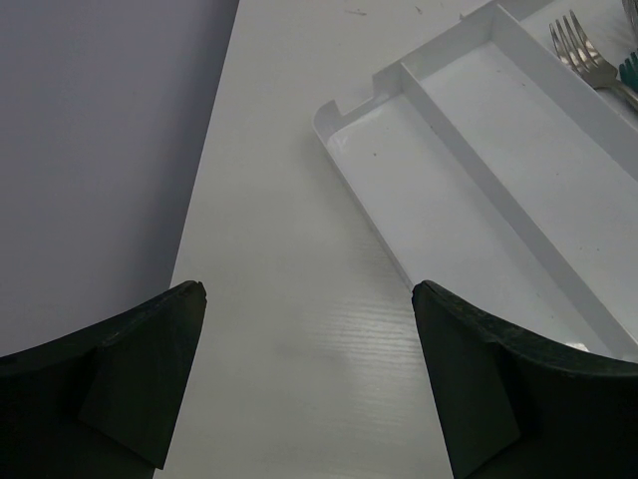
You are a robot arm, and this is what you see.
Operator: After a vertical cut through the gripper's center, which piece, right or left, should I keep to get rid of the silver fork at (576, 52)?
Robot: left
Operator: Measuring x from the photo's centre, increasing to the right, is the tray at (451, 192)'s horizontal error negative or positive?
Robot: positive
